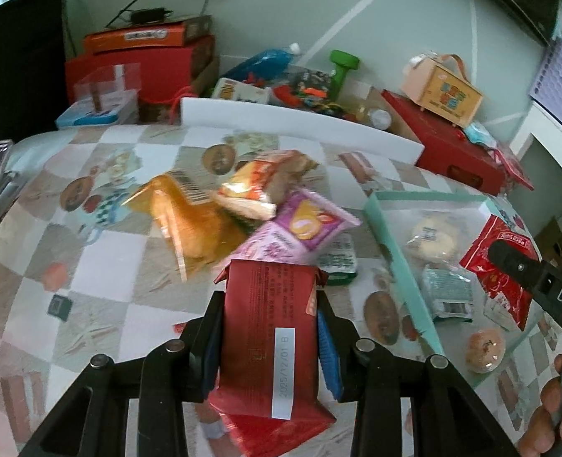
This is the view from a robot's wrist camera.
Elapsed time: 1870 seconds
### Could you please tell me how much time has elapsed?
1870 seconds

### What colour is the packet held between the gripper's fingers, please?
Dark red

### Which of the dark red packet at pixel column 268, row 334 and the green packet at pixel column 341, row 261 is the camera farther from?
the green packet

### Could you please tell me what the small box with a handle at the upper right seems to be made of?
It seems to be made of wood or cardboard.

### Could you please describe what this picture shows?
A black gripper holds a packet over a table with a patterned checkered cloth, with several other snack packets, an open container of items and assorted boxes and objects further back.

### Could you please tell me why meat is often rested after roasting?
Resting helps the meat keep more of its juices when it is cut.

